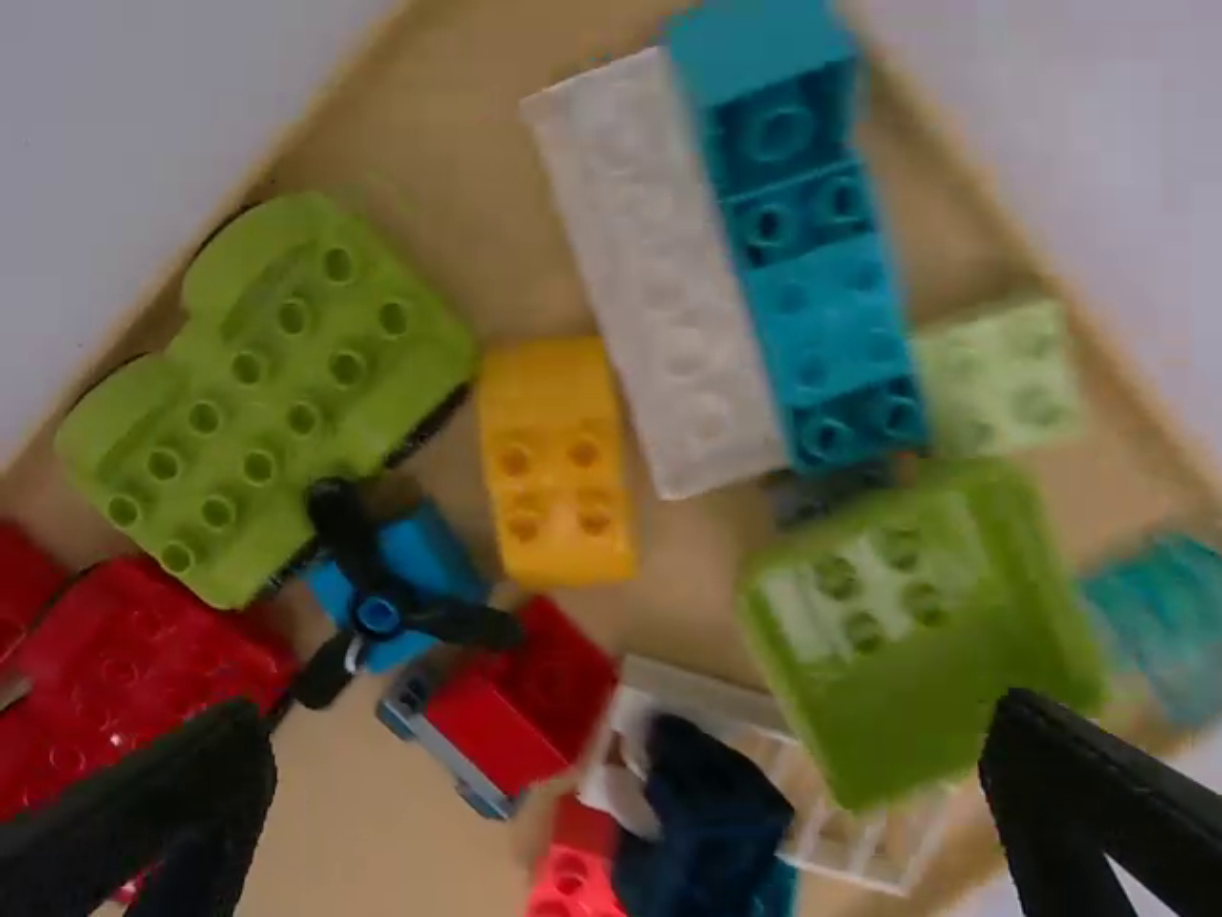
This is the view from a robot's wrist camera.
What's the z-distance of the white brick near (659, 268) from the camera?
Looking through the camera, the white brick near (659, 268) is about 6.8 inches away.
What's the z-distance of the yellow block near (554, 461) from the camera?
Looking through the camera, the yellow block near (554, 461) is about 6.9 inches away.
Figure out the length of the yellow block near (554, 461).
In the real world, the longest dimension of the yellow block near (554, 461) is about 2.4 inches.
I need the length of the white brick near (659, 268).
From one end to the other, the white brick near (659, 268) is roughly 3.9 inches.
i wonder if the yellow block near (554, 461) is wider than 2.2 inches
no
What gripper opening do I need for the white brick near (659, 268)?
A grasp on the white brick near (659, 268) requires a jaw opening of about 1.3 inches.
